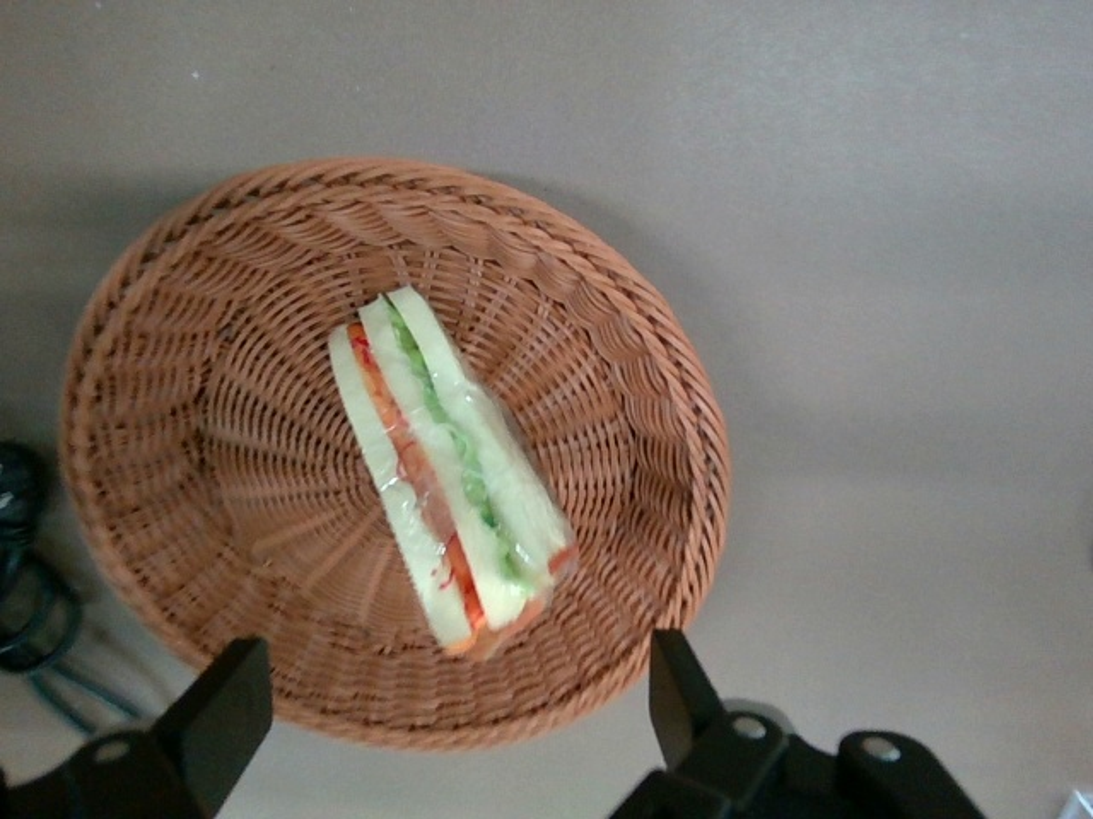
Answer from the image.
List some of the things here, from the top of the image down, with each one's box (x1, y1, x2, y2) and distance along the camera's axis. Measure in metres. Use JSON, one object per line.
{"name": "brown wicker basket", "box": [63, 159, 729, 749], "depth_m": 0.338}
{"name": "wrapped sandwich", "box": [330, 287, 576, 659], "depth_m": 0.225}

